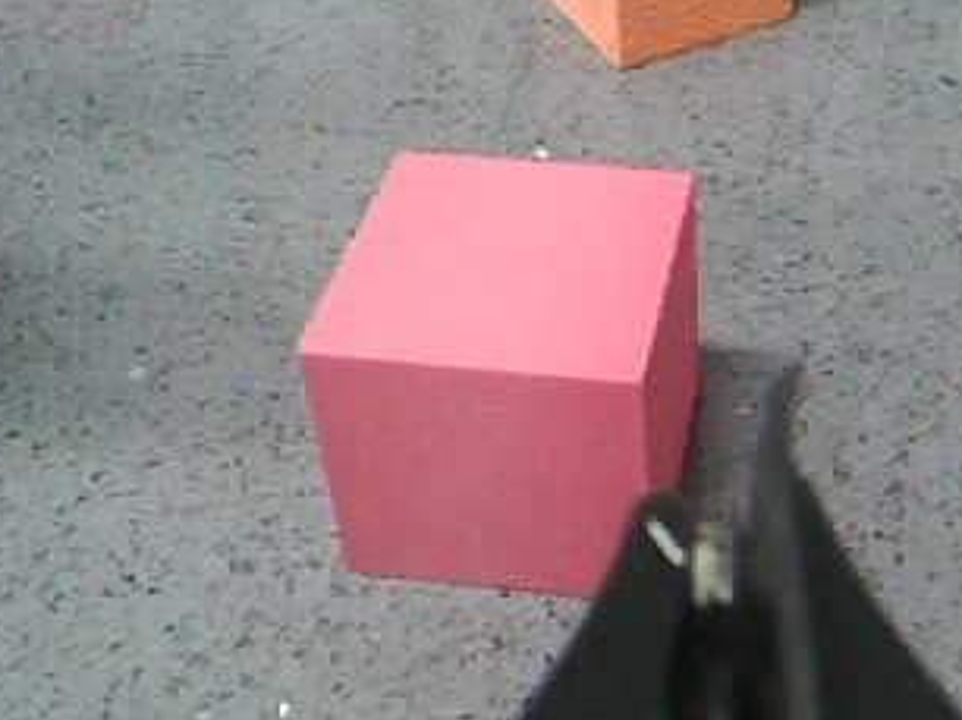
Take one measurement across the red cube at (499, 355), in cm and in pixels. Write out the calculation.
True size ≈ 8.2 cm
Edges: (478, 584), (518, 161)
Apparent size = √((518 - 478)² + (584 - 161)²) = 425 px
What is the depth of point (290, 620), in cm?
29.7
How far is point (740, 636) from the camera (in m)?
0.10
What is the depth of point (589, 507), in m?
0.28
